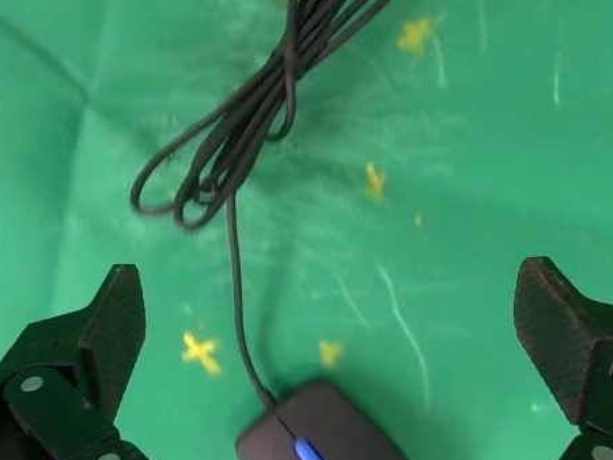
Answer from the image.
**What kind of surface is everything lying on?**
It's a green surface with yellow marks and some pale scuffs.

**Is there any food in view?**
No, there isn't.

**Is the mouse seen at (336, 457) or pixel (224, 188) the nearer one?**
pixel (224, 188)

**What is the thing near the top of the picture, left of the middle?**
It's a bundled-up black cable.

